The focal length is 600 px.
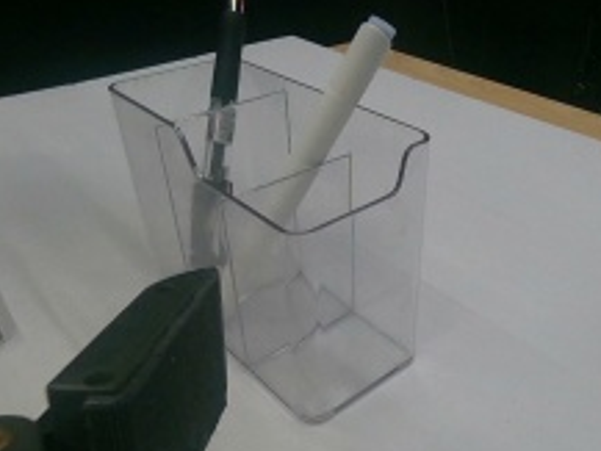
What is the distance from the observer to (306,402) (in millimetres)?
222

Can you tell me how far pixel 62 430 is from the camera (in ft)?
0.18

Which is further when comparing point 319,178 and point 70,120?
point 70,120

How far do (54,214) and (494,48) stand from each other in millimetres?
1476

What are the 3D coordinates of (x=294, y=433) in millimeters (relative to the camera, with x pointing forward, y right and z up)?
(223, -2, -78)

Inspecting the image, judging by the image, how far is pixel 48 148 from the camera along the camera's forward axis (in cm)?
46.8

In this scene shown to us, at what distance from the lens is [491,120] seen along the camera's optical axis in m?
0.48

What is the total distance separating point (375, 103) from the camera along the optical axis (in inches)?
20.55

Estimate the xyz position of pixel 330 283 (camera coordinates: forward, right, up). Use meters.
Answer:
(0.195, 0.010, -0.019)

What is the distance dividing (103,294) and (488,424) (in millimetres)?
194

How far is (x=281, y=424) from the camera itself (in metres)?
0.23

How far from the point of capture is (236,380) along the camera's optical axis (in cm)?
24.9

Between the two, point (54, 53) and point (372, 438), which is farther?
point (54, 53)

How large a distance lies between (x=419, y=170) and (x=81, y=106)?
1.371ft

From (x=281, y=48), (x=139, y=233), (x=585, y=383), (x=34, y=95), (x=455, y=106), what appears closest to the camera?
(x=585, y=383)

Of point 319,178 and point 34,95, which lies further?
point 34,95

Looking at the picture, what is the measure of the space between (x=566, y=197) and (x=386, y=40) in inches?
8.49

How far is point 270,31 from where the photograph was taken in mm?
1304

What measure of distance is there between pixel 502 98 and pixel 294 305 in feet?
1.49

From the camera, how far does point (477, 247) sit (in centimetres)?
32.4

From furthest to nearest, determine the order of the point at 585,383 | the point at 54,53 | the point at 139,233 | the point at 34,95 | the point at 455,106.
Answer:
1. the point at 54,53
2. the point at 34,95
3. the point at 455,106
4. the point at 139,233
5. the point at 585,383

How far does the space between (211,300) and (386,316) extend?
0.15 m

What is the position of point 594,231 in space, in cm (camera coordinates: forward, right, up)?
(33.3, 17.0, -0.3)
